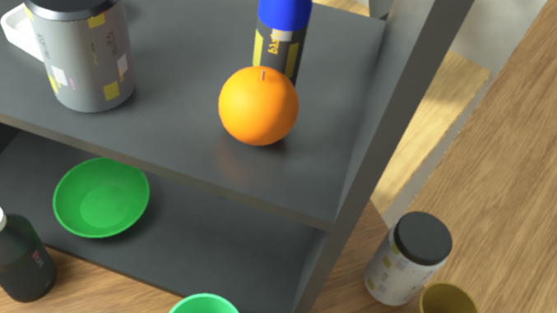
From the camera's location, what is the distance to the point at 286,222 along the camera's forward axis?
27.99 inches

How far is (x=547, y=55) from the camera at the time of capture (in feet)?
7.922

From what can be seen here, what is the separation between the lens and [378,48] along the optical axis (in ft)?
1.710

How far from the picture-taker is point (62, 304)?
24.18 inches

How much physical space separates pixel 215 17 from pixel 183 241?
12.48 inches

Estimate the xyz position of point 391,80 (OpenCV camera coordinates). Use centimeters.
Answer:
(6.8, -4.6, 29.5)

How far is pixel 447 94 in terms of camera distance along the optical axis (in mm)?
937

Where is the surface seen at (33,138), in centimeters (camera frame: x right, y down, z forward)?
(-38.9, -2.8, 74.0)

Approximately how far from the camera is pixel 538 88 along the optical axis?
2264mm

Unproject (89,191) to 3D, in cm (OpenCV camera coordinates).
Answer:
(-27.8, 5.1, 69.3)

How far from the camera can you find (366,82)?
1.599ft

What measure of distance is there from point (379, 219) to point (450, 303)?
160mm

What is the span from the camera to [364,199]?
35.0 centimetres

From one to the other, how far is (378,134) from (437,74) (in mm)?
734

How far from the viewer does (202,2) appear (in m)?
0.534

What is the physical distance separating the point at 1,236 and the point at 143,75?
0.793ft
